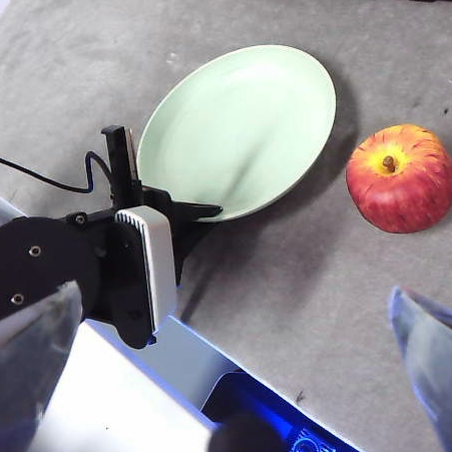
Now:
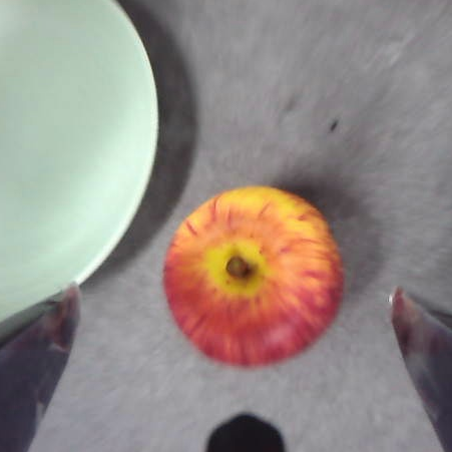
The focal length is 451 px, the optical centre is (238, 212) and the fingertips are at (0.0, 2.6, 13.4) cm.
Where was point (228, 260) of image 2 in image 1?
[383, 158]
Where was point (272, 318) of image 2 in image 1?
[410, 179]
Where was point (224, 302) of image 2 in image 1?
[382, 178]
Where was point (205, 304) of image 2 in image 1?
[372, 179]
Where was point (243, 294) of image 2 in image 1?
[392, 173]
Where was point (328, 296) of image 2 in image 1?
[442, 167]
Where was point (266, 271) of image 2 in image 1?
[405, 160]
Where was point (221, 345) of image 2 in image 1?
[382, 198]
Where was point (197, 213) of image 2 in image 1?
[364, 142]
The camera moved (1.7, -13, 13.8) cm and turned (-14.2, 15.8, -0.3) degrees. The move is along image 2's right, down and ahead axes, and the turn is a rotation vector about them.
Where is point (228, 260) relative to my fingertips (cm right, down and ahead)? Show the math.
In image 1: (383, 158)
Lens distortion: small
Without the rotation = (383, 158) rotated by (14.2, -15.8, 0.3) degrees = (259, 44)
Disparity in y = 44 − 260 = -216 px
Pixels from centre = 44 − 212 = -168 px
Depth = (focal length × move down − pixels from centre × move ahead) / disparity = (451 × (-13) − (-168) × 13.8) / (-216) = (-5863 − (-2318.4)) / (-216) = -3544.6 / (-216) = 16.4 cm
Right of the camera = (x − centre x) × depth / focal length = (228 − 238) × 16.4 / 451 = -0.4 cm
Down from the camera = (y − centre y) × depth / focal length = (260 − 212) × 16.4 / 451 = 1.7 cm
Offset = (right, down, depth) − fingertips = (-0.4, 1.7, 16.4) − (0.0, 2.6, 13.4) = (-0.4, -0.9, 3.0) cm
If I closed now, would that point be between the fingertips? no
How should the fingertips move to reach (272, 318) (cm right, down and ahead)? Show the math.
In image 1: (410, 179)
Lens distortion: small
Without the rotation = (410, 179) rotated by (14.2, -15.8, 0.3) degrees = (283, 68)
Disparity in y = 68 − 318 = -250 px
Pixels from centre = 68 − 212 = -144 px
Depth = (focal length × move down − pixels from centre × move ahead) / disparity = (451 × (-13) − (-144) × 13.8) / (-250) = (-5863 − (-1987.2)) / (-250) = -3875.8 / (-250) = 15.5 cm
Right of the camera = (x − centre x) × depth / focal length = (272 − 238) × 15.5 / 451 = 1.2 cm
Down from the camera = (y − centre y) × depth / focal length = (318 − 212) × 15.5 / 451 = 3.6 cm
Offset = (right, down, depth) − fingertips = (1.2, 3.6, 15.5) − (0.0, 2.6, 13.4) = (1.2, 1.0, 2.1) cm
If I closed now, would that point be between the fingertips? no
